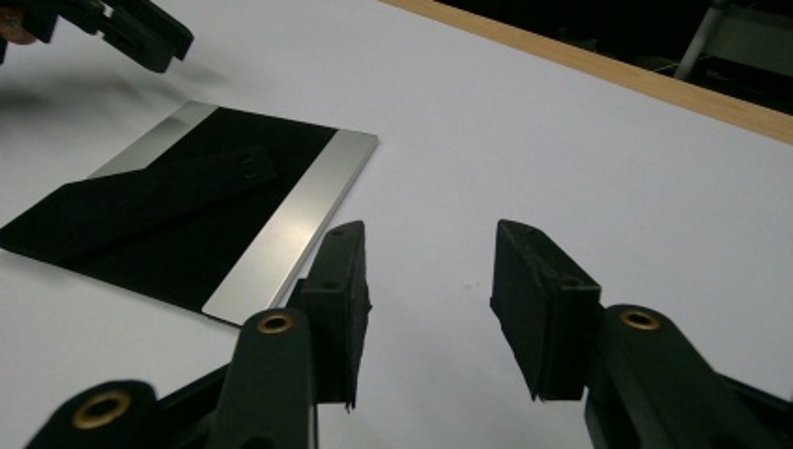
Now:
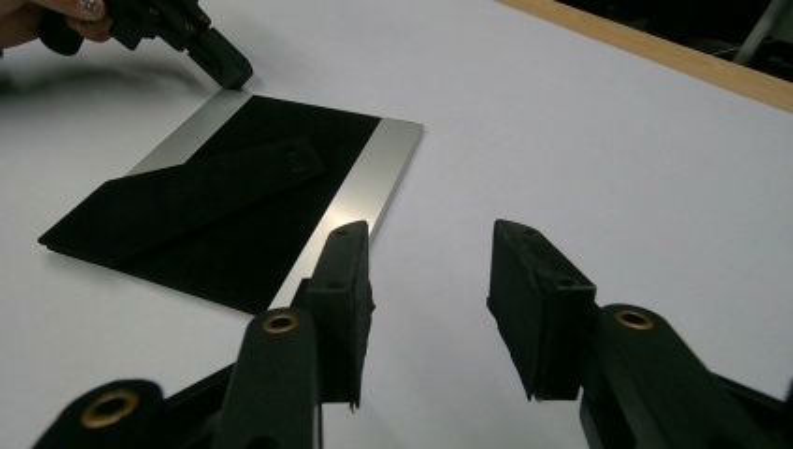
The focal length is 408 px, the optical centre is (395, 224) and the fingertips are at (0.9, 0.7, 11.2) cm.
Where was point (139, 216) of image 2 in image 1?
[91, 218]
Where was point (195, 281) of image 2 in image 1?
[138, 278]
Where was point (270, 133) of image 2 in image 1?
[226, 143]
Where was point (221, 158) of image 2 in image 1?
[179, 163]
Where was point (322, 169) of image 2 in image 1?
[274, 175]
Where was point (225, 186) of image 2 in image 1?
[178, 191]
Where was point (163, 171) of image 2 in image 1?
[122, 175]
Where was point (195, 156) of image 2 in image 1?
[155, 162]
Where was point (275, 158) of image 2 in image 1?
[229, 165]
